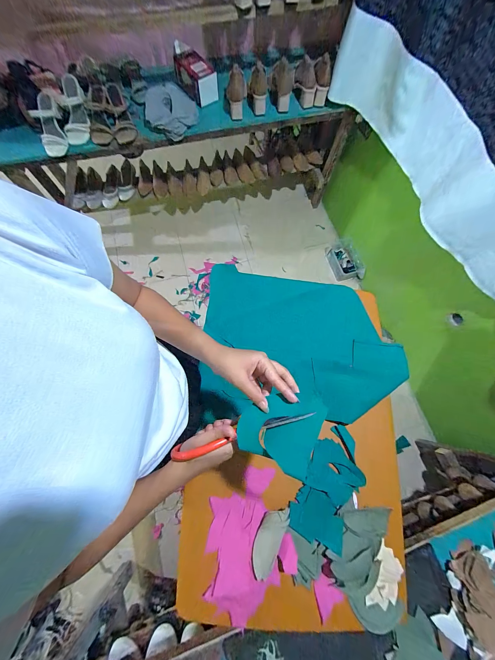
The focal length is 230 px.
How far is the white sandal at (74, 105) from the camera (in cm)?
92.5
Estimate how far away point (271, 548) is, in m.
0.451
